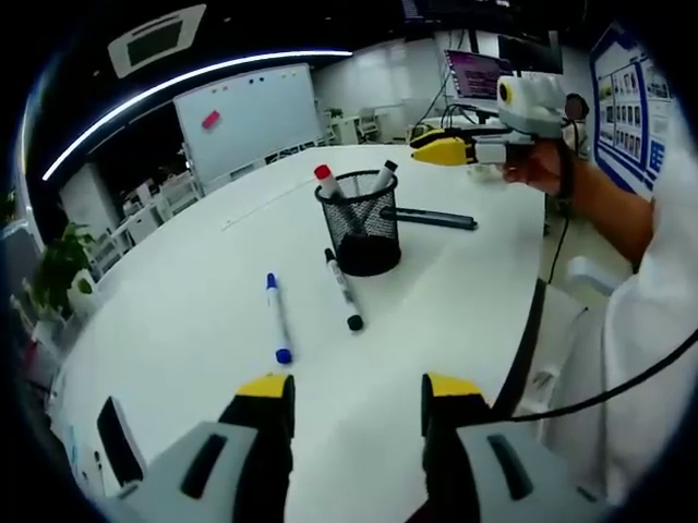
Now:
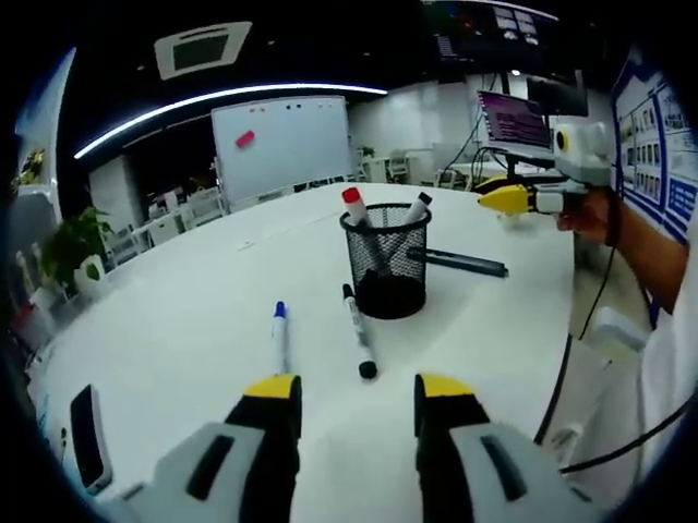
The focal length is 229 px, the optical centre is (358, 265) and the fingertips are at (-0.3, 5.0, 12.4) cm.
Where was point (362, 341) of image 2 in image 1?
[348, 298]
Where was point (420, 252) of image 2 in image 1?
[391, 211]
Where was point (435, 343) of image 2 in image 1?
[414, 295]
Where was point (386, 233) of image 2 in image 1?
[357, 202]
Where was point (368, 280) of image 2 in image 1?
[346, 243]
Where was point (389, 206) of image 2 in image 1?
[359, 174]
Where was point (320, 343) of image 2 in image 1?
[311, 305]
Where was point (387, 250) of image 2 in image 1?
[360, 216]
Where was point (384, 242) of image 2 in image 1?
[357, 209]
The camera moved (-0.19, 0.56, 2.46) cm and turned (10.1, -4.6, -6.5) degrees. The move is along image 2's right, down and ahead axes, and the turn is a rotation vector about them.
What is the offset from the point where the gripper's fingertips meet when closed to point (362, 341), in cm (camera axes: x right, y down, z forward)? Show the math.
Same point in image 1: (348, 298)
Lens distortion: small
With the camera's turn undone = (348, 298) rotated by (-10.1, 4.6, 6.5) degrees = (360, 340)
Shift in x = 360 - 362 = -2 px, too small to triangulate
Depth by eye: about 18.6 cm
Right of the camera: about 0.4 cm
Down from the camera: about 6.4 cm
From the fingertips = (right, down, depth) - fingertips = (0.4, 6.4, 18.6) - (-0.3, 5.0, 12.4) = (0.7, 1.4, 6.2) cm
Between the fingers? no
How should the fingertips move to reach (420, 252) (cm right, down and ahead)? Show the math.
Same point in image 1: (391, 211)
Lens distortion: small
With the camera's turn undone = (391, 211) rotated by (-10.1, 4.6, 6.5) degrees = (413, 257)
Shift in x = 413 - 420 = -7 px, too small to triangulate
Depth by eye: about 20.2 cm
Right of the camera = (x - centre x) * depth / focal length = (420 - 358) * 20.2 / 229 = 5.5 cm
Down from the camera = (y - centre y) * depth / focal length = (252 - 265) * 20.2 / 229 = -1.1 cm
From the fingertips = (right, down, depth) - fingertips = (5.5, -1.1, 20.2) - (-0.3, 5.0, 12.4) = (5.8, -6.1, 7.8) cm
Between the fingers? no
